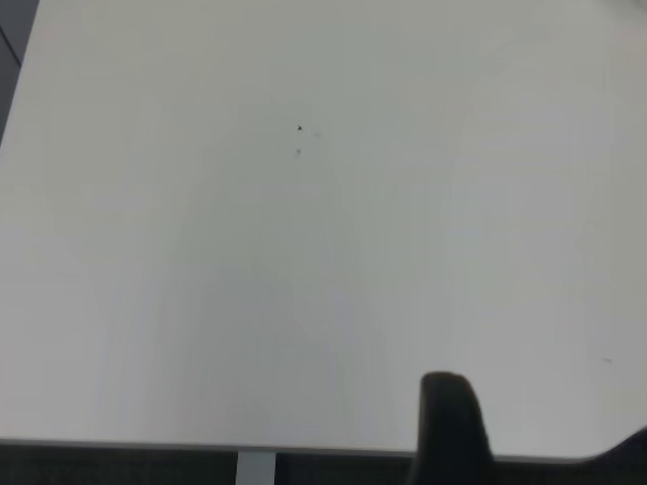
Tell me if point x=365, y=342 is nearer to the camera than 37 centimetres.
(a) No
(b) Yes
-> a
For this image, determine the depth of point x=198, y=178.
(a) 35.1 centimetres
(b) 55.2 centimetres
(c) 22.3 centimetres
-> b
What is the distance between the camera and point x=506, y=216?
(a) 52.7 centimetres
(b) 78.3 centimetres
-> a
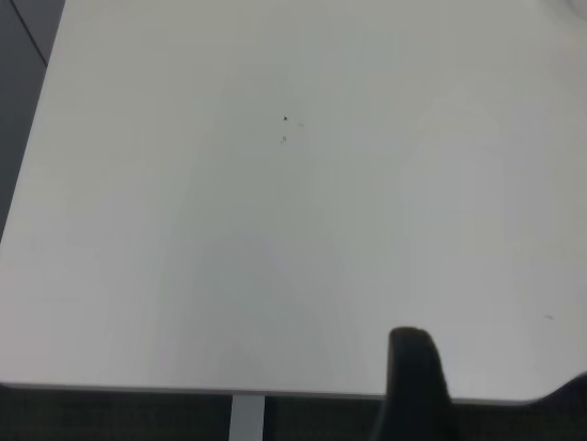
Tell me if point x=232, y=251 is nearer to the camera than 34 centimetres.
(a) Yes
(b) No
-> b
For this image, determine the depth of point x=355, y=158.
(a) 25.8 centimetres
(b) 12.2 centimetres
(c) 115.8 centimetres
(d) 54.7 centimetres
-> d
What is the distance between the camera and point x=449, y=367?
(a) 17.2 centimetres
(b) 28.2 centimetres
(c) 46.1 centimetres
(d) 10.5 centimetres
-> c
